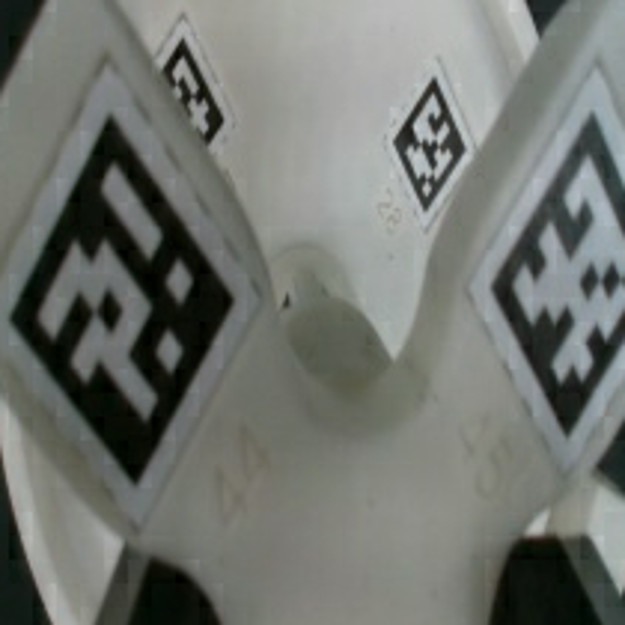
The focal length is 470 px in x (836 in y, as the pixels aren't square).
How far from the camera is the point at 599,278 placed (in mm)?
65

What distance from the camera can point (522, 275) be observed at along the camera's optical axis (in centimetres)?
6.4

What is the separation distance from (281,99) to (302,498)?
109mm

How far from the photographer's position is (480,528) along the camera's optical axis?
6.9 centimetres

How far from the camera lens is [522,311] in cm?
6.4

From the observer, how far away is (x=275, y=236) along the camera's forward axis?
0.538 feet

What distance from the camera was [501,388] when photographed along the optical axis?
0.07m

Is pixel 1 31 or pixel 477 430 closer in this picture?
pixel 477 430

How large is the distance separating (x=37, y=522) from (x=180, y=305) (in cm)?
14.0

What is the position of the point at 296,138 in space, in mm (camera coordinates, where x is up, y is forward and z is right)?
(34, 161, -6)

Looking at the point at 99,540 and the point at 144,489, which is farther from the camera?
the point at 99,540

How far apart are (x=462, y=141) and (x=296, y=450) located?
0.13 meters

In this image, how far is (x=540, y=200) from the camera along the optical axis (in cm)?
6.2

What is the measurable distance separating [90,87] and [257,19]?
0.11 m

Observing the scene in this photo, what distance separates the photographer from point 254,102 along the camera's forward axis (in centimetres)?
15.9

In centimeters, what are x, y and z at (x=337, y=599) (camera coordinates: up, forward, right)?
(-2.4, 6.9, 0.4)

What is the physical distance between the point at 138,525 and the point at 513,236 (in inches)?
2.18

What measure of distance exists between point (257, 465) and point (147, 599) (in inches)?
0.79

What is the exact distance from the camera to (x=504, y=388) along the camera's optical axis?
66 mm

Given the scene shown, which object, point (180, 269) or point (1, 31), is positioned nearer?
point (180, 269)

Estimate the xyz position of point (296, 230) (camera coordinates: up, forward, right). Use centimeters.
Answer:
(1.6, 16.4, -0.6)
